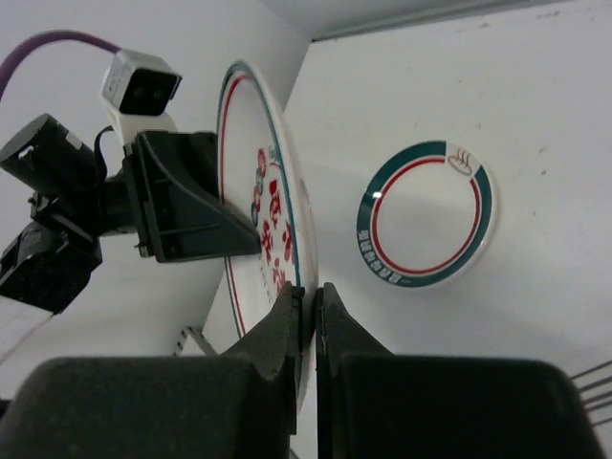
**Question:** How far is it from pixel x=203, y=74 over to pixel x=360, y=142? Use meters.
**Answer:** Somewhere around 0.409m.

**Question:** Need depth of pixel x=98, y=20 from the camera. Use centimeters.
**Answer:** Roughly 67.2cm.

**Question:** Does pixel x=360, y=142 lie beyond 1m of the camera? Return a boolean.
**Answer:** False

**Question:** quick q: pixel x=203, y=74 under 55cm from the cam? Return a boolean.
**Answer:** False

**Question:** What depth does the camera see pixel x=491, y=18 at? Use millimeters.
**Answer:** Approximately 497mm.

